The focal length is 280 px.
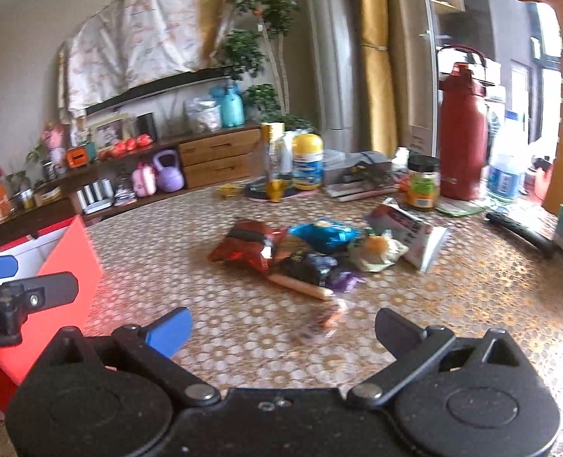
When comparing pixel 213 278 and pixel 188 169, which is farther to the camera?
pixel 188 169

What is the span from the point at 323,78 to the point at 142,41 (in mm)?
1144

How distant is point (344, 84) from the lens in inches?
57.50

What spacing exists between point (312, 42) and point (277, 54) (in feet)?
0.756

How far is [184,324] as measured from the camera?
4.54 inches

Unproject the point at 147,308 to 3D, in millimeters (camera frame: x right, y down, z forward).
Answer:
(-164, 95, 311)

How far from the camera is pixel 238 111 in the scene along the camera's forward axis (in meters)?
1.611

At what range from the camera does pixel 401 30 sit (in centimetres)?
115.1

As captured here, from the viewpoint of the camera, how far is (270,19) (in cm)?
136.4

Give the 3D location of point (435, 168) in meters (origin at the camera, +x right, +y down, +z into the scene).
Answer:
(0.249, -0.101, 0.410)

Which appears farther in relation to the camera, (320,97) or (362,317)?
(320,97)

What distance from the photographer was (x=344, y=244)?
1.146ft

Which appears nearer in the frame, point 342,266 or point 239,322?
point 239,322

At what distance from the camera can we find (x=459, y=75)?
0.374 meters

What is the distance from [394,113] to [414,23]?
566 millimetres

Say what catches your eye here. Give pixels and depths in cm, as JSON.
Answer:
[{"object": "orange-red bag", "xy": [249, 249], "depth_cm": 34.8}, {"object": "sausage stick", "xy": [302, 285], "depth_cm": 30.6}, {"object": "small wrapped candy", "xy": [331, 316], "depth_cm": 25.7}, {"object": "red-rimmed white box", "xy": [55, 259], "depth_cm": 24.8}, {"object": "blue bag", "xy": [325, 234], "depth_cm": 35.5}]

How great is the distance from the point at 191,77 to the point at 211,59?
0.178 m

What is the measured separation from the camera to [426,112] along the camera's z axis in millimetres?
1315
